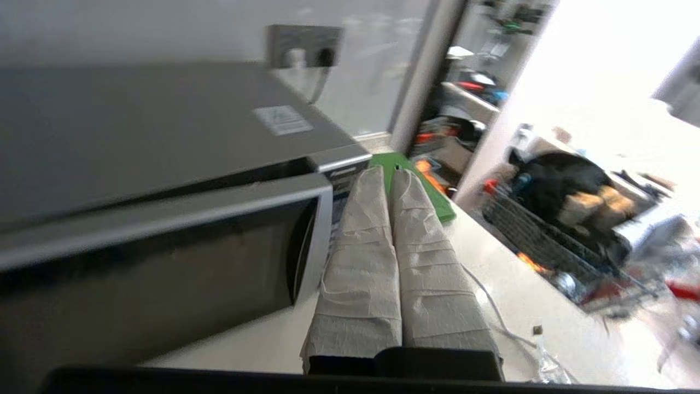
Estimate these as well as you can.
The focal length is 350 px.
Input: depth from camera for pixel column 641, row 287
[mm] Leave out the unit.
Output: 992
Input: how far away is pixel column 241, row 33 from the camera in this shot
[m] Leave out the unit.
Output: 0.695
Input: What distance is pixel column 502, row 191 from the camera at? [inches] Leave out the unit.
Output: 47.2
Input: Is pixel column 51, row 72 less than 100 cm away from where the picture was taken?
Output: Yes.
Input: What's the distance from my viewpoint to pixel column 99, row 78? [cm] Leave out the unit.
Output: 57.3
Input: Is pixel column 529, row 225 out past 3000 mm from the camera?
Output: No.
